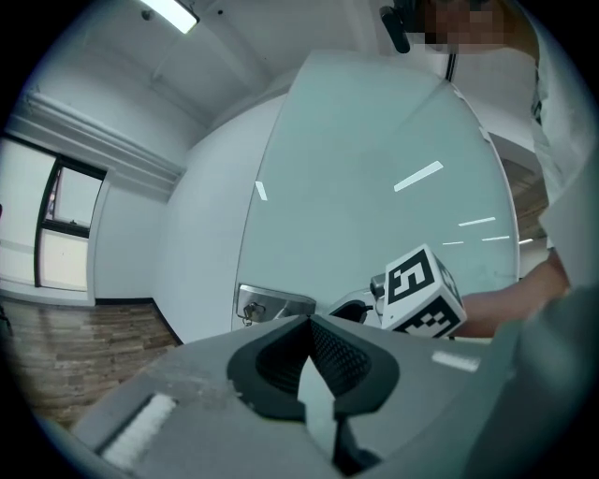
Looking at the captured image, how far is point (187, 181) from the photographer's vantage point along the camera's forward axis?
132.0cm

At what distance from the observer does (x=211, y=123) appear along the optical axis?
175.4 centimetres

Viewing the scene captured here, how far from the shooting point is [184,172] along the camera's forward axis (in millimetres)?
1469

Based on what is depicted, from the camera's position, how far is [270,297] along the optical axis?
26.6 centimetres

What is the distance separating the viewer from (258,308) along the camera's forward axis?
0.260 metres

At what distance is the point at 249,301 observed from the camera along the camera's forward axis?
0.264m
